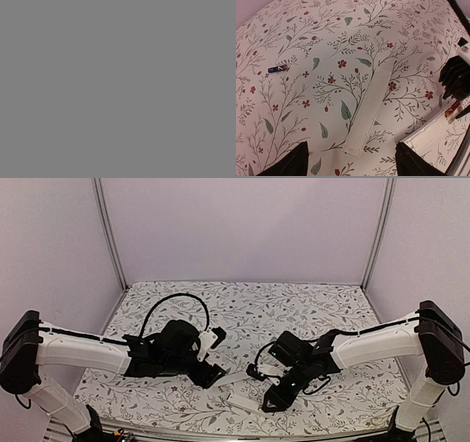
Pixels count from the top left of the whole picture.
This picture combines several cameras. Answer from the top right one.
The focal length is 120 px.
Ignoring sideways offset, the flat white cover strip at (367, 110) is ahead of the fingertips along the gripper's pointing direction by 91 millimetres.
Relative to my fingers, the flat white cover strip at (367, 110) is on my right.
